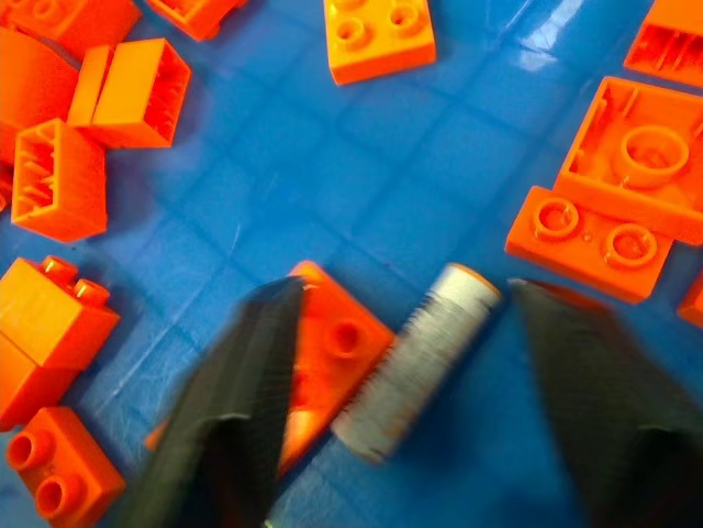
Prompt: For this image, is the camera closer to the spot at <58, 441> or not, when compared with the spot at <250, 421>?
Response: No

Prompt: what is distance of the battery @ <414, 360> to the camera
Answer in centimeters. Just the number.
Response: 9.9

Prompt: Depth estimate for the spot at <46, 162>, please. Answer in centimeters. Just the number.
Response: 13.4

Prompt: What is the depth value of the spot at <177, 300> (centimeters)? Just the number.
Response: 12.5

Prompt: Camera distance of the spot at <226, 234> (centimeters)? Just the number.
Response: 12.8

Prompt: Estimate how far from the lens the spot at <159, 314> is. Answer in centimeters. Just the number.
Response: 12.5

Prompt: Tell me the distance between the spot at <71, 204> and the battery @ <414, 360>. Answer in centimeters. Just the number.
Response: 10.9

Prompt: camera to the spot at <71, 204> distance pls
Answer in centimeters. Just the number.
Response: 12.7

